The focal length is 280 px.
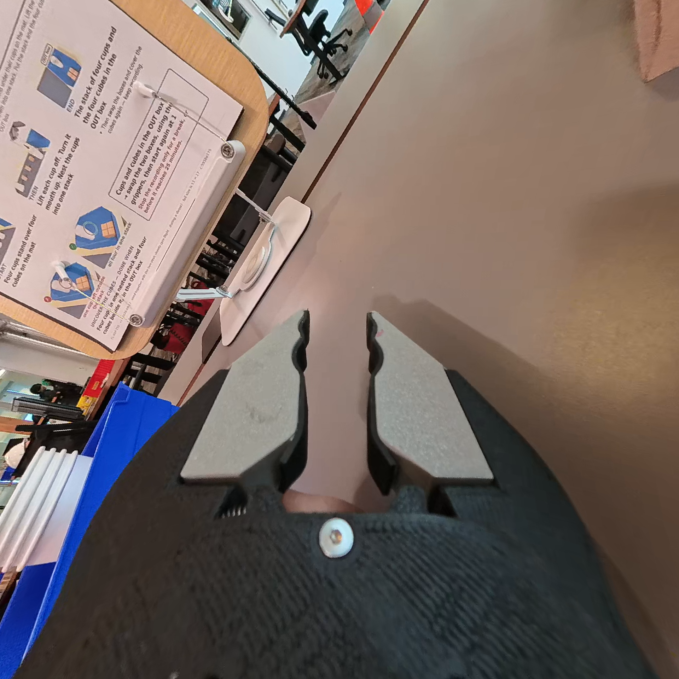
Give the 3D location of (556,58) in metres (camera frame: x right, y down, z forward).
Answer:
(0.125, -0.163, 0.165)

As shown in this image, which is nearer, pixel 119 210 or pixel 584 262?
pixel 584 262

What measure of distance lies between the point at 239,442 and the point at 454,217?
175mm

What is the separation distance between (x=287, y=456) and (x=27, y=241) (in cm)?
38.1

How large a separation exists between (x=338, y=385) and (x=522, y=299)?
120 millimetres

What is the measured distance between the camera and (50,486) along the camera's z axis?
0.228 metres

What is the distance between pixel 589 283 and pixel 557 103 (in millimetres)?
115

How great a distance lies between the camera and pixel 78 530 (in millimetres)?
168

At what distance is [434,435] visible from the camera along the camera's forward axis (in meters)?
0.073

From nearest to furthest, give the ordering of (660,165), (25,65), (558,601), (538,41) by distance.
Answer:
(558,601), (660,165), (538,41), (25,65)

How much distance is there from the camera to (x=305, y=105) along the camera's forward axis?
1909 mm

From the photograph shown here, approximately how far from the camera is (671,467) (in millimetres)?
80

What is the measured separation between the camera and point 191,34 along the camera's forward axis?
0.247m

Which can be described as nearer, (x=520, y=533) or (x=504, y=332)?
(x=520, y=533)

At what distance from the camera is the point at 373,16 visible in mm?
1323

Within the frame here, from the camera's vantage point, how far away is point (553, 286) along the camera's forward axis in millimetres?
120

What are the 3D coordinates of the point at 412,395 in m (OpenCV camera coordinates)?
(0.022, 0.017, 0.084)

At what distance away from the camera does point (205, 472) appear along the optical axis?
6.4 cm

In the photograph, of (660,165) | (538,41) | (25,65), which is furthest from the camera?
(25,65)

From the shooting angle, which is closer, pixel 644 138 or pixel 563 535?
pixel 563 535

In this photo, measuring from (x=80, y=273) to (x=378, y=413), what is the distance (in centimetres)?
36.1

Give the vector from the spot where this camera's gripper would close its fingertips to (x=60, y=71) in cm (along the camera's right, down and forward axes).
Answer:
(-23.8, -21.5, 9.1)

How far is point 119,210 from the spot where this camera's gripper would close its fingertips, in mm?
273

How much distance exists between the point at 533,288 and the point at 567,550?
10.5 cm

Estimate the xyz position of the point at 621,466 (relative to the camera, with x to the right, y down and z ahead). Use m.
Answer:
(0.086, 0.039, 0.087)

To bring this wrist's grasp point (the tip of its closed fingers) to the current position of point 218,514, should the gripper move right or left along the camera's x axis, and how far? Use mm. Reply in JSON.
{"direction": "left", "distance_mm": 24}

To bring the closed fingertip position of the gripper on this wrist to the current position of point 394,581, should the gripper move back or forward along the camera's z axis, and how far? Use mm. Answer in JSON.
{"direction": "back", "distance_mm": 108}
